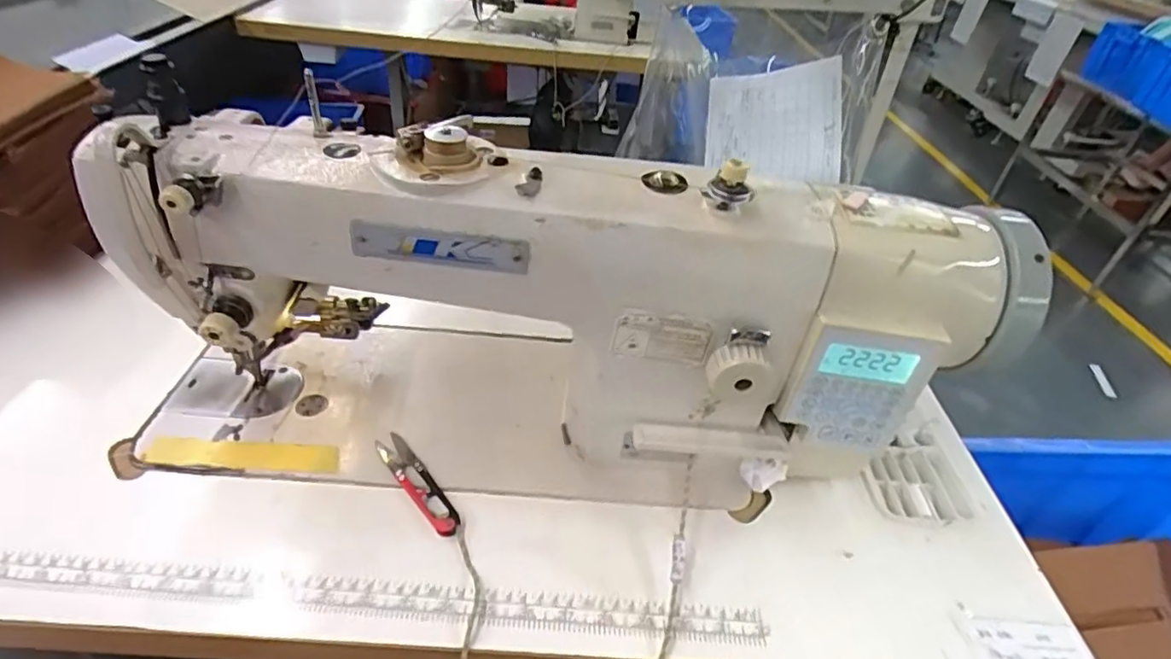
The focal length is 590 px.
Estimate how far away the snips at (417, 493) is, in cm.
44.6
